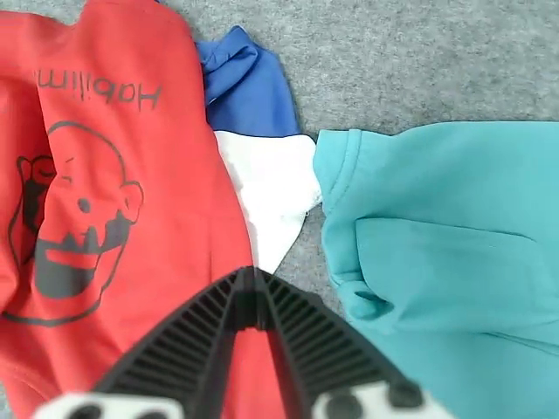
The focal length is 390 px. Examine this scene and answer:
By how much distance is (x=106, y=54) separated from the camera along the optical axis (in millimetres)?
258

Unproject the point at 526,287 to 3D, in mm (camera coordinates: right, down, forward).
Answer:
(154, 48, 246)

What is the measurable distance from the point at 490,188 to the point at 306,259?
4.96 inches

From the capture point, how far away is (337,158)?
23.7cm

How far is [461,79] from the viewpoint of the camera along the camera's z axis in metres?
0.276

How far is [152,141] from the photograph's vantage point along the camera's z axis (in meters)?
0.239

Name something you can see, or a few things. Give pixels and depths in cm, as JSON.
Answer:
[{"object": "white shirt", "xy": [270, 183], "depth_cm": 25.0}, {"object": "red shirt", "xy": [113, 175], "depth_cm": 24.9}, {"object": "crumpled blue shirt", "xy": [244, 86], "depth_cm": 27.9}]

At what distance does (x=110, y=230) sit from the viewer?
0.249 metres

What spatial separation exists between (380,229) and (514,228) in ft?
0.290

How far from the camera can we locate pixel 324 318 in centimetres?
10.3

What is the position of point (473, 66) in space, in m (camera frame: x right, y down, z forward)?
(0.136, -0.100, 0.276)

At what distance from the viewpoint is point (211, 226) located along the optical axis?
23.0 centimetres

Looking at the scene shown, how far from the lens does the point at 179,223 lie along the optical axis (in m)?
0.229

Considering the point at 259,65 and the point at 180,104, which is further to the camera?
the point at 259,65

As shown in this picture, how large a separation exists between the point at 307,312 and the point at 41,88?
0.248 metres

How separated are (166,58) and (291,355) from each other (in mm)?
226

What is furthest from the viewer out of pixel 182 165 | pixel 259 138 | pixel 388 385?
pixel 259 138

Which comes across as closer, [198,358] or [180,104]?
[198,358]
